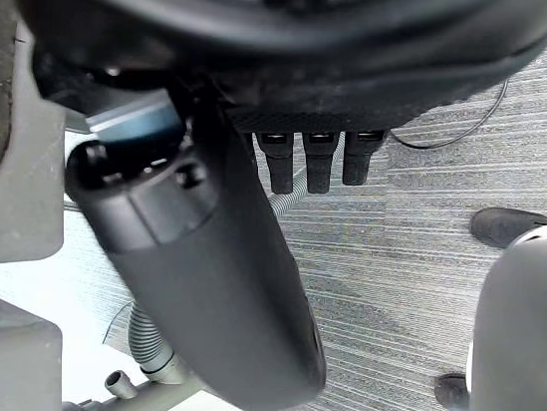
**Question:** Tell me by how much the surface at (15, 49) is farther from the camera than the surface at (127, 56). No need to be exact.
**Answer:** 11 cm

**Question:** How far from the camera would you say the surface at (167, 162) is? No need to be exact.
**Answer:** 5 cm

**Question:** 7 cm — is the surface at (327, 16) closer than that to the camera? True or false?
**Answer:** true

